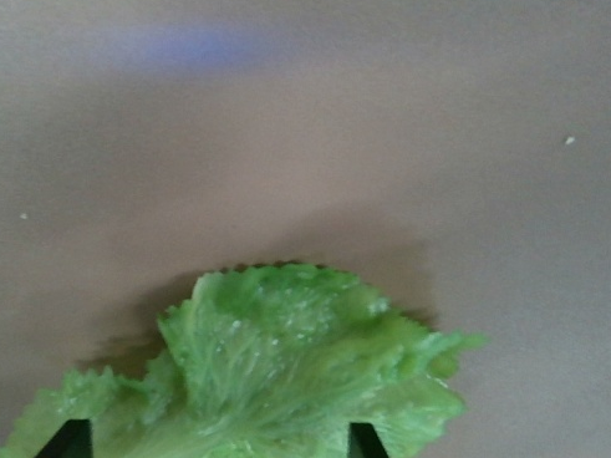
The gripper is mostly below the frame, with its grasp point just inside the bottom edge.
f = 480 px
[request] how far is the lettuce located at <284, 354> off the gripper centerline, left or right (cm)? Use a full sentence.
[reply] The side-to-side move that centers the gripper on the lettuce located at <284, 354> is 2.0 cm to the right.
